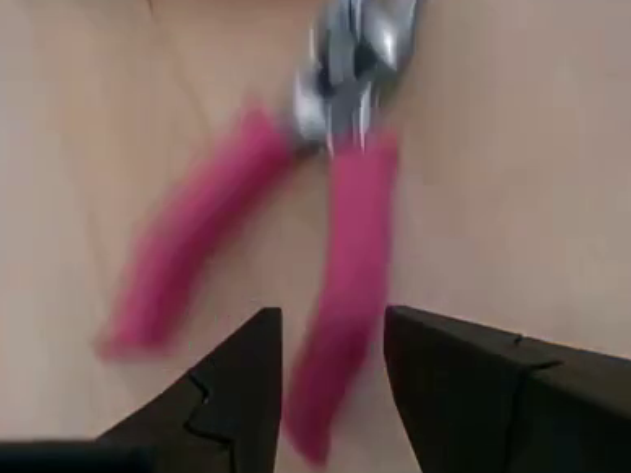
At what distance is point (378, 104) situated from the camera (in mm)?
147

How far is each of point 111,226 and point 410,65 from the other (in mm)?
100

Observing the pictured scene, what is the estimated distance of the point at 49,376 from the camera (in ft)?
0.49

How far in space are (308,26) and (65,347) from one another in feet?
0.39

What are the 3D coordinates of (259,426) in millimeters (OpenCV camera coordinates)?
(-8, 28, 78)

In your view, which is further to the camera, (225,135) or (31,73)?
(31,73)

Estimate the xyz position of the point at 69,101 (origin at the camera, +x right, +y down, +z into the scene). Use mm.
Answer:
(-83, -46, 175)

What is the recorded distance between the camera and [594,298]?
124 mm

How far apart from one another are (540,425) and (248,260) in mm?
100

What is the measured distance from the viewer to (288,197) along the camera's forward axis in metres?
0.15

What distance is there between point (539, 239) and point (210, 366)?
9.0 centimetres

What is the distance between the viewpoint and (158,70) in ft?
0.56

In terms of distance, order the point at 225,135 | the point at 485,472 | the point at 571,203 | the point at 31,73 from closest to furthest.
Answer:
the point at 485,472, the point at 571,203, the point at 225,135, the point at 31,73

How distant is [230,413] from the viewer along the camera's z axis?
0.208ft

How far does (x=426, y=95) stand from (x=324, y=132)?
30mm

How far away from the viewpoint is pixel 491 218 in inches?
5.28

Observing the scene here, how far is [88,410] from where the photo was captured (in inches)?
5.72

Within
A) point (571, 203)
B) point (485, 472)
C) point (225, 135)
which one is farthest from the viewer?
point (225, 135)

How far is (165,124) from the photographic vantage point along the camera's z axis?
16.3 centimetres

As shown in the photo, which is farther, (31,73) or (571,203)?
(31,73)

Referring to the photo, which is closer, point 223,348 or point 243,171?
point 223,348

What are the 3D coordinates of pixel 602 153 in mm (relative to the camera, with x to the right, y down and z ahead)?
(70, -20, 132)

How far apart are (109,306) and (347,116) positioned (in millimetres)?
87
